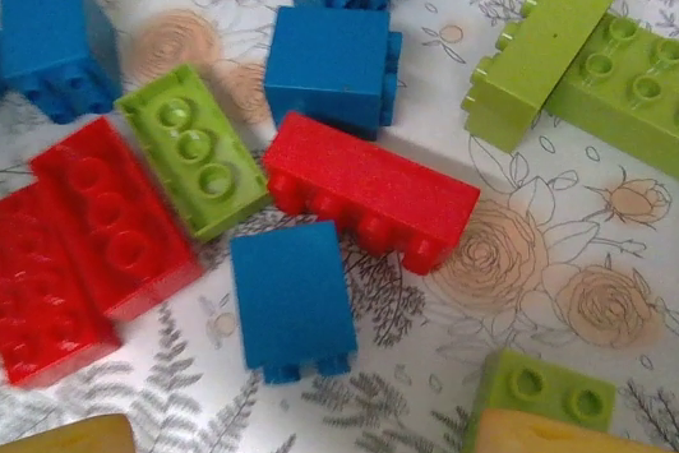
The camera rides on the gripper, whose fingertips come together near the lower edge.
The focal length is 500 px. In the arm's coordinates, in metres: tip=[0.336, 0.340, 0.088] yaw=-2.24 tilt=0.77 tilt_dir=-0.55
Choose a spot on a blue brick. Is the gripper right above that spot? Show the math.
Blue brick: at (290, 300)
Where the gripper would land: (328, 427)
Error right in the image ≈ -0.008 m
Error up in the image ≈ 0.034 m
Image right, in the arm's axes = (cos(yaw), sin(yaw)) = (cos(-2.24), sin(-2.24)) = (-0.620, -0.784)
Image up, in the arm's axes = (-sin(yaw), cos(yaw)) = (0.784, -0.620)
Move = error right × image right + error up × image up = -0.008 × (-0.620, -0.784) + 0.034 × (0.784, -0.620) = (0.032, -0.015) m
New position = tip + move = (0.336, 0.340) + (0.032, -0.015) = (0.368, 0.325) m
Distance to move = √(0.032² + (-0.015)²) = 0.035 m
Lined up (within 0.02 m)? 0.035 ≥ 0.02, so no
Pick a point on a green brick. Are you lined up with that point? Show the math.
Green brick: at (539, 393)
Where the gripper would land: (328, 427)
Error right in the image ≈ 0.059 m
Error up in the image ≈ 0.008 m
Image right, in the arm's axes = (cos(yaw), sin(yaw)) = (cos(-2.24), sin(-2.24)) = (-0.620, -0.784)
Image up, in the arm's axes = (-sin(yaw), cos(yaw)) = (0.784, -0.620)
Move = error right × image right + error up × image up = 0.059 × (-0.620, -0.784) + 0.008 × (0.784, -0.620) = (-0.030, -0.051) m
New position = tip + move = (0.336, 0.340) + (-0.030, -0.051) = (0.306, 0.289) m
Distance to move = √((-0.030)² + (-0.051)²) = 0.059 m
Lined up (within 0.02 m)? 0.059 ≥ 0.02, so no
